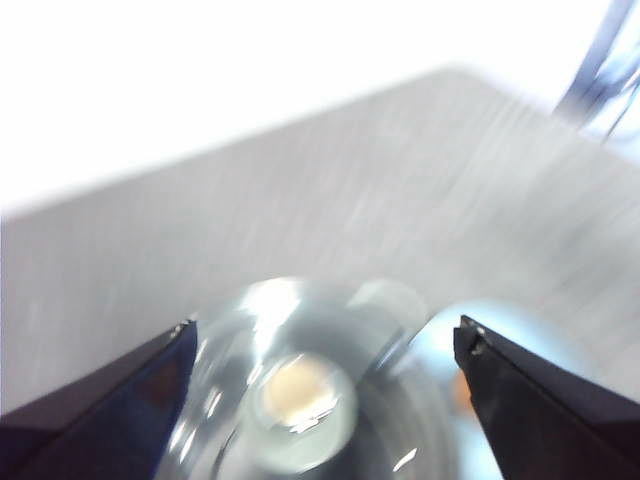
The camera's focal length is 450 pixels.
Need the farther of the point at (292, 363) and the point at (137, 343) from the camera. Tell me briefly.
The point at (137, 343) lies farther out.
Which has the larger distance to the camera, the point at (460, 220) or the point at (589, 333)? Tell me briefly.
The point at (460, 220) is deeper.
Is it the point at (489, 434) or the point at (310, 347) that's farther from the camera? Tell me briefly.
It's the point at (310, 347).
